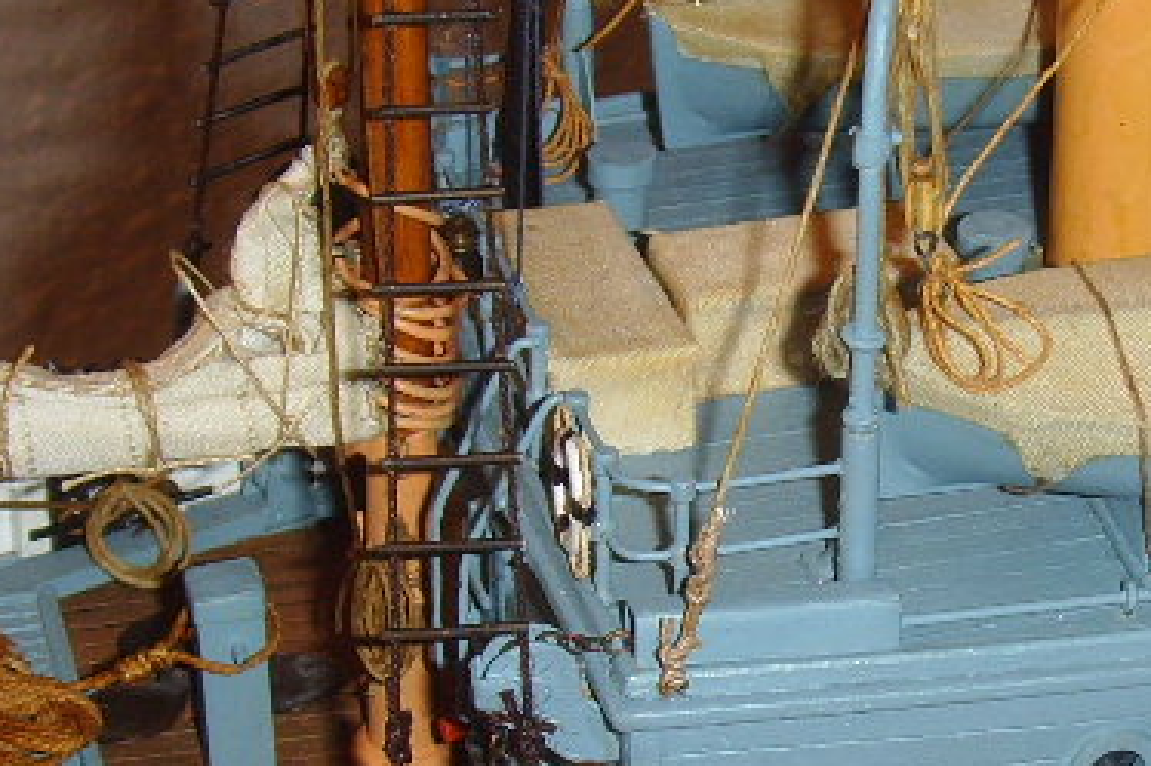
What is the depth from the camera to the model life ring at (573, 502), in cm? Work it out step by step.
Edges: (557, 400), (587, 581)
Real span across the view ~ 2.3 cm
Span in the image = sqrt((587 - 557)**2 + (581 - 400)**2) = 183 px
Focal length ~ 3550 px
Distance = focal length * real span / span in the image = 3550 * 2.3 / 183 = 44.6 cm
